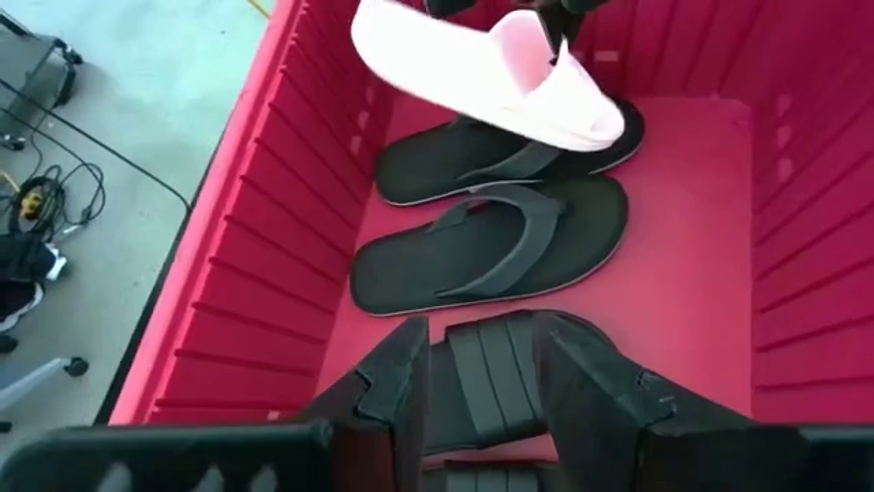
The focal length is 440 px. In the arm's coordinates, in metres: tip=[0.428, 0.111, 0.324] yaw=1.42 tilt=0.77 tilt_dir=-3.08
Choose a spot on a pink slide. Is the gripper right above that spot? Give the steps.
Pink slide: at (481, 73)
Spot straight below the gripper: (525, 402)
Offset right in the picture ≈ -0.009 m
Offset up in the picture ≈ 0.220 m
Picture right, in the arm's axes = (cos(yaw), sin(yaw)) = (cos(1.42), sin(1.42)) = (0.150, 0.989)
Picture up, in the arm's axes = (-sin(yaw), cos(yaw)) = (-0.989, 0.150)
Move = offset right × picture right + offset up × picture up = -0.009 × (0.150, 0.989) + 0.220 × (-0.989, 0.150) = (-0.219, 0.024) m
New position = tip + move = (0.428, 0.111) + (-0.219, 0.024) = (0.209, 0.135) m
Length of the move = √((-0.219)² + 0.024²) = 0.220 m
Lined up (within 0.02 m)? 0.220 ≥ 0.02, so no
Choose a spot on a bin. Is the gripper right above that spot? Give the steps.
Bin: at (727, 298)
Spot straight below the gripper: (525, 402)
Offset right in the picture ≈ 0.181 m
Offset up in the picture ≈ 0.086 m
Picture right, in the arm's axes = (cos(yaw), sin(yaw)) = (cos(1.42), sin(1.42)) = (0.150, 0.989)
Picture up, in the arm's axes = (-sin(yaw), cos(yaw)) = (-0.989, 0.150)
Move = offset right × picture right + offset up × picture up = 0.181 × (0.150, 0.989) + 0.086 × (-0.989, 0.150) = (-0.058, 0.192) m
New position = tip + move = (0.428, 0.111) + (-0.058, 0.192) = (0.370, 0.303) m
Length of the move = √((-0.058)² + 0.192²) = 0.201 m
Lined up (within 0.02 m)? 0.201 ≥ 0.02, so no
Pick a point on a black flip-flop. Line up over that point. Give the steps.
Black flip-flop: at (493, 253)
Spot straight below the gripper: (525, 402)
Offset right in the picture ≈ -0.019 m
Offset up in the picture ≈ 0.135 m
Picture right, in the arm's axes = (cos(yaw), sin(yaw)) = (cos(1.42), sin(1.42)) = (0.150, 0.989)
Picture up, in the arm's axes = (-sin(yaw), cos(yaw)) = (-0.989, 0.150)
Move = offset right × picture right + offset up × picture up = -0.019 × (0.150, 0.989) + 0.135 × (-0.989, 0.150) = (-0.136, 0.001) m
New position = tip + move = (0.428, 0.111) + (-0.136, 0.001) = (0.292, 0.112) m
Length of the move = √((-0.136)² + 0.001²) = 0.136 m
Lined up before the move (within 0.02 m)? 0.136 ≥ 0.02, so no
